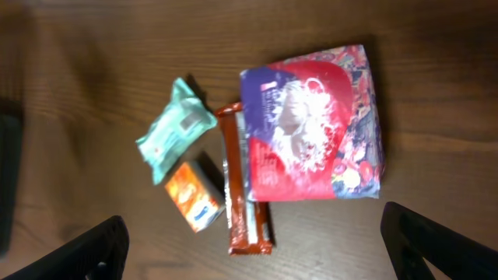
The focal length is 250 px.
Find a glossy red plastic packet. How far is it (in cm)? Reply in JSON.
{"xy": [246, 212], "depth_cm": 28.1}
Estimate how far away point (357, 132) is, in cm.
20.3
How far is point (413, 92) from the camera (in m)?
0.24
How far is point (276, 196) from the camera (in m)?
0.23
